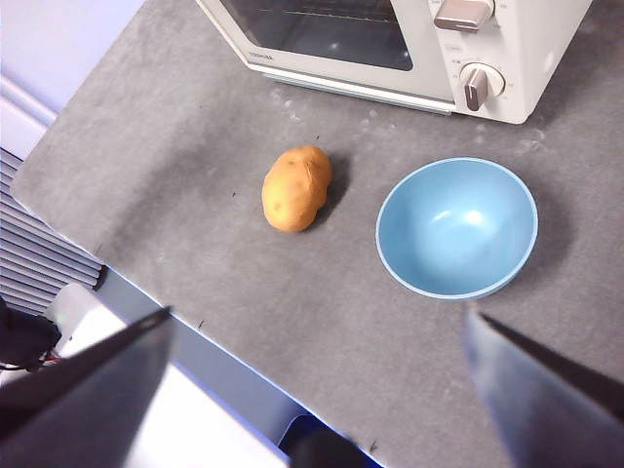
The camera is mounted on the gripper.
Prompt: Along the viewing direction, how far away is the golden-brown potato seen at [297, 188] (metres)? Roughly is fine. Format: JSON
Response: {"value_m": 0.43}

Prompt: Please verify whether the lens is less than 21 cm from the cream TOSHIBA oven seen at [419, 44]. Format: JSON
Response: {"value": false}

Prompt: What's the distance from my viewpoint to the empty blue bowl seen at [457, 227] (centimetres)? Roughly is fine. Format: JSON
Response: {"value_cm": 39}

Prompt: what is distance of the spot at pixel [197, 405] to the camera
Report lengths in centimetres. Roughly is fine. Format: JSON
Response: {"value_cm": 43}

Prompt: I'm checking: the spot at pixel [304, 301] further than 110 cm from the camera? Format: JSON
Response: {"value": false}

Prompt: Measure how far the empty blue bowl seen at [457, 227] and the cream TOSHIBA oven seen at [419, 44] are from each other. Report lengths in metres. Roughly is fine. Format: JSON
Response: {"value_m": 0.16}

